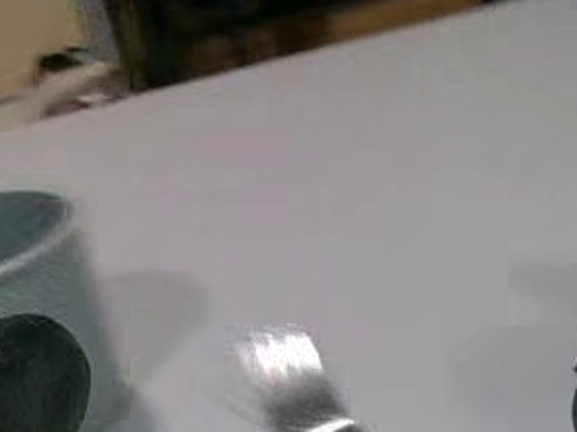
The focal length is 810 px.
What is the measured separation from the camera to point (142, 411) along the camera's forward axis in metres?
0.293

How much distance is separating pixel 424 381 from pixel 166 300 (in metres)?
0.133

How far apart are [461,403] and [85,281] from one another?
0.445 ft

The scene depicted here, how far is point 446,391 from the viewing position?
0.280m

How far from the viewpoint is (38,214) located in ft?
0.954

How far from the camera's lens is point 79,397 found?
97 mm

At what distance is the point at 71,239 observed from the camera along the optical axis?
26.4cm

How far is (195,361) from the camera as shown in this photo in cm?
31.7

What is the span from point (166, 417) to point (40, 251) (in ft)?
0.268

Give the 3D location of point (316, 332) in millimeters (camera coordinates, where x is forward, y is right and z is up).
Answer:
(324, 11, -48)

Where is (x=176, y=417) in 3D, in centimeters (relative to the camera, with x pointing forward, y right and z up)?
(28.7, -4.1, -7.4)

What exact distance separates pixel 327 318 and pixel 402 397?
0.062 meters

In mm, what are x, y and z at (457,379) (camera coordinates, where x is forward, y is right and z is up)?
(284, 60, -59)

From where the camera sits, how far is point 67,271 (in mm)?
260

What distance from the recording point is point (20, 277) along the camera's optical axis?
242 mm

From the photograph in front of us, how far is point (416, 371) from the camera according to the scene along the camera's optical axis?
29.1 centimetres
